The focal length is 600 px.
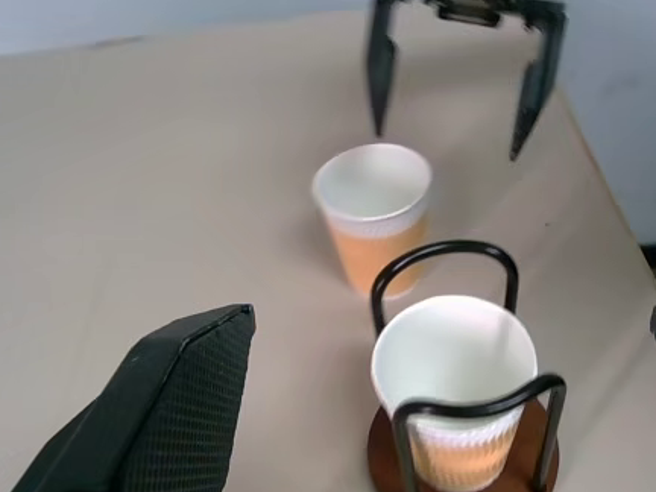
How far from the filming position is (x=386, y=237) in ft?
1.18

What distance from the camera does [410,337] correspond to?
281 millimetres

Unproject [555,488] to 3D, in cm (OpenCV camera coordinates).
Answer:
(12.0, 12.8, 29.9)

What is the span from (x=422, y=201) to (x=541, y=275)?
10.8cm

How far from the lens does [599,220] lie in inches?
16.38

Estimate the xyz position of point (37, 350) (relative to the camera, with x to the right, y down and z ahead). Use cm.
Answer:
(-20.2, 7.4, 43.4)

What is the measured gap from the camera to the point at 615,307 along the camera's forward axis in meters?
0.36

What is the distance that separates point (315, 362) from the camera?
0.38 metres

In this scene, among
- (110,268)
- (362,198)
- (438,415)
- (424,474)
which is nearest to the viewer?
(438,415)

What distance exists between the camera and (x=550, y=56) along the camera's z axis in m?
0.30

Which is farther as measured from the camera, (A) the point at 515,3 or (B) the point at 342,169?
(B) the point at 342,169

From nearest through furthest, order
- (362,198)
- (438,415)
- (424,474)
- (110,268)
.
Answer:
(438,415) < (424,474) < (362,198) < (110,268)

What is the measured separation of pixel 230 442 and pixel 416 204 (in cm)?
27.1

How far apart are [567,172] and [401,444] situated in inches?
11.54

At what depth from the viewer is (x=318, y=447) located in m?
0.34

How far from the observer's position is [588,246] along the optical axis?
0.40m

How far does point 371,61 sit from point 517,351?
0.556 ft

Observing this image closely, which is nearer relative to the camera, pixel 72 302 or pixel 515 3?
pixel 515 3

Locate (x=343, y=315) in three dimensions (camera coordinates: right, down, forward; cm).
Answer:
(1.1, 4.7, 40.1)

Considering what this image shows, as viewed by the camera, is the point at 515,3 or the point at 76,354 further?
the point at 76,354

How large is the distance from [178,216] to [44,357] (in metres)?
0.15

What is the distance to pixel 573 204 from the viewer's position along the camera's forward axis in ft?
1.41
